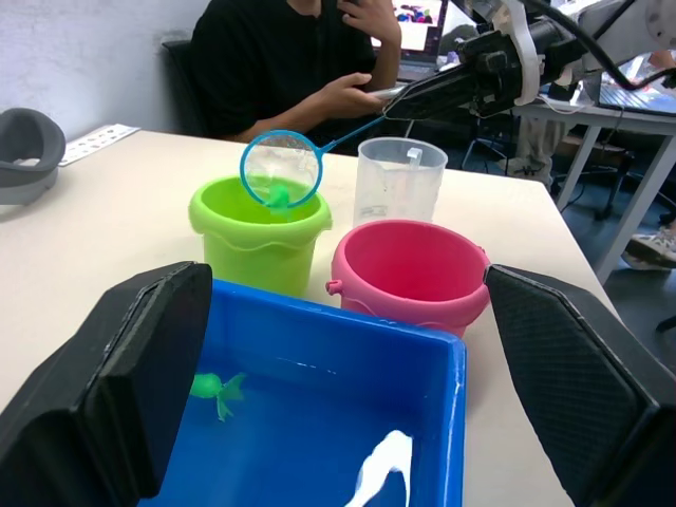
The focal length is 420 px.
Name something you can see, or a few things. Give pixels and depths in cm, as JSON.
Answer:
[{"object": "person", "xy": [297, 63], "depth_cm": 90.0}]

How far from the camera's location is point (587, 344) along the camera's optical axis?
0.064 m

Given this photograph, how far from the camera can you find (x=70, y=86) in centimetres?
70.2

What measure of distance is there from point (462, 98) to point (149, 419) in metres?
0.311

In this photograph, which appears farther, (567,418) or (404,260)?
(404,260)

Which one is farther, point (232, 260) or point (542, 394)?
point (232, 260)

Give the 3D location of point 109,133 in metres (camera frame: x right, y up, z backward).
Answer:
(-0.413, 0.215, -0.748)

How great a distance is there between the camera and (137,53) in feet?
2.715

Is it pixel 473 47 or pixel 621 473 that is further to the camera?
pixel 473 47

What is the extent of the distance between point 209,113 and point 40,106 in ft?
1.036

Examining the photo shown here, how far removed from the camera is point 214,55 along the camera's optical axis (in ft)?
2.815

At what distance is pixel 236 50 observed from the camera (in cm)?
85.9

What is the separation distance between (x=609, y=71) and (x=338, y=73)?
726 mm

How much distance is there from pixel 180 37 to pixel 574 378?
107.7 cm

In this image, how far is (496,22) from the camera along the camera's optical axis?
290 millimetres

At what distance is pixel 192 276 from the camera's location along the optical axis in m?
0.084

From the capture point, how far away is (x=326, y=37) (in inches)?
35.63

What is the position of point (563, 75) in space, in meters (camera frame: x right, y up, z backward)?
(0.175, 0.136, -0.314)
